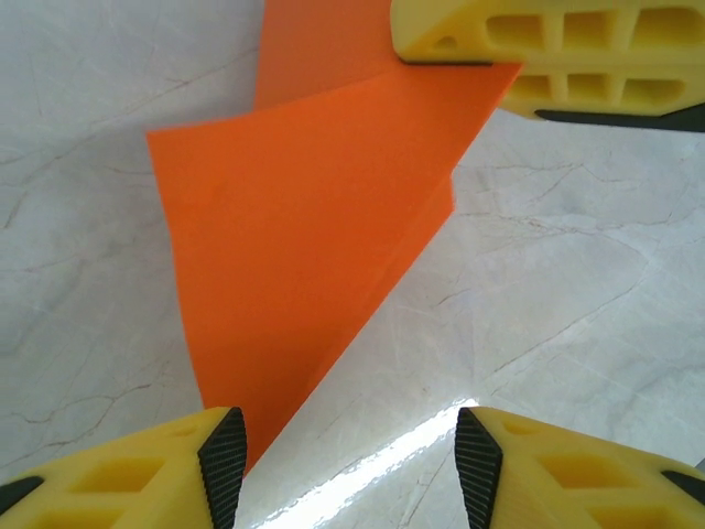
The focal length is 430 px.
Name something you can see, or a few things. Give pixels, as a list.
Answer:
- paper (297, 254)

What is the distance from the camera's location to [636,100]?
91mm

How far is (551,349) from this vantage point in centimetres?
20.0

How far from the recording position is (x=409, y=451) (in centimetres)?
17.0

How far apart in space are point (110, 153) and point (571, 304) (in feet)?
0.69

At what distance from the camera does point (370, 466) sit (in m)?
0.16

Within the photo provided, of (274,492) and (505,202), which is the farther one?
(505,202)

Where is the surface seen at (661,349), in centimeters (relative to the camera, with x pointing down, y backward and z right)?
(4.3, -22.2, 16.3)

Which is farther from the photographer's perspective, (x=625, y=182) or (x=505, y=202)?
(x=625, y=182)

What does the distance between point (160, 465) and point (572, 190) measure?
0.22m

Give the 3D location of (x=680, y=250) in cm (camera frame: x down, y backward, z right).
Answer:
(-0.9, -23.9, 18.7)

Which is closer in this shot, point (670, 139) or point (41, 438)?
point (41, 438)

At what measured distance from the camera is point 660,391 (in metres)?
0.22

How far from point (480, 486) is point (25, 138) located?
6.83 inches

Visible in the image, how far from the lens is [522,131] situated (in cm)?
21.8

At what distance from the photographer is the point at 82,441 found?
0.14 m

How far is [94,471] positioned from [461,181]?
0.585ft

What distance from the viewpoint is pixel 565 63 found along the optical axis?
85mm
